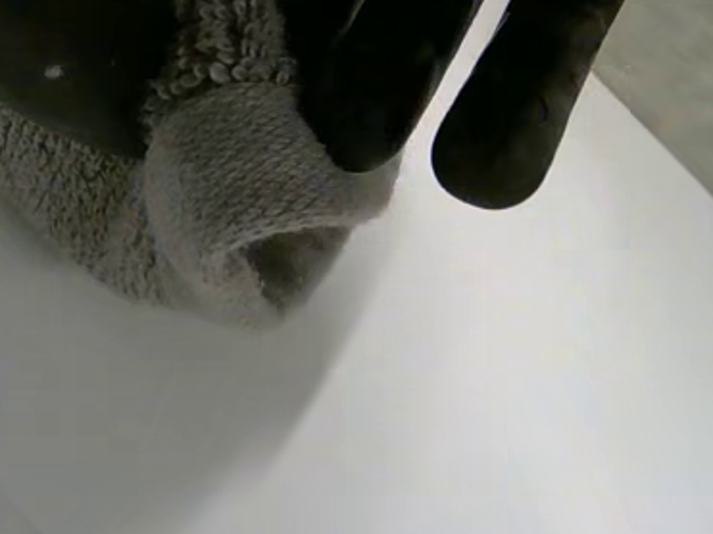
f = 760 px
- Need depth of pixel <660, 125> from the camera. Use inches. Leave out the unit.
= 23.1
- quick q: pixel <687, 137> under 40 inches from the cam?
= Yes.
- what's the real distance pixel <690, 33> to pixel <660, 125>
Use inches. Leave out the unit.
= 2.7
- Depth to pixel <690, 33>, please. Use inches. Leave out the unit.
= 21.7
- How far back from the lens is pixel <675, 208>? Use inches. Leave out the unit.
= 20.5
